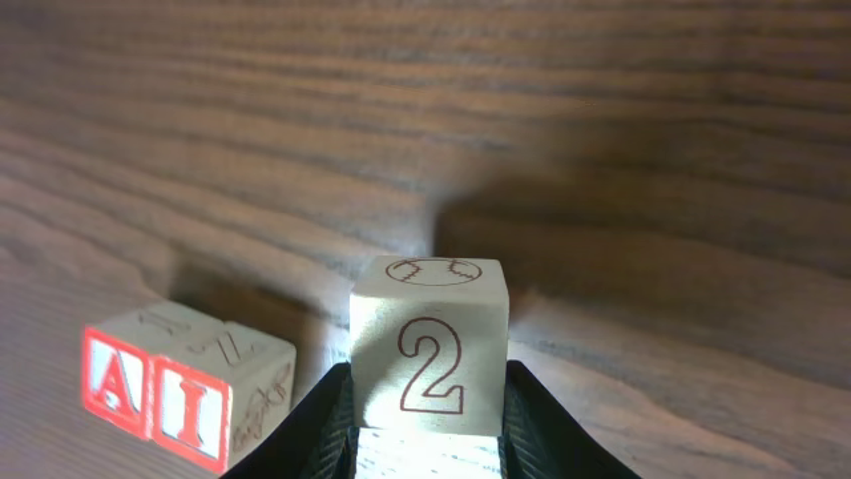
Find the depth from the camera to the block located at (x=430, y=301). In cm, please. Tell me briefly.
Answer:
8.5 centimetres.
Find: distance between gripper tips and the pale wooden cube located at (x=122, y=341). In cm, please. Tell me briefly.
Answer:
roughly 9.9 centimetres
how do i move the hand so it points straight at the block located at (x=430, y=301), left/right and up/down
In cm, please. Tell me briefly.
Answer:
Roughly 0.2 centimetres to the right and 2.5 centimetres up.
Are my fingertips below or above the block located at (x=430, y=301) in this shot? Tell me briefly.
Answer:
In the shot, the fingertips are below the block located at (x=430, y=301).
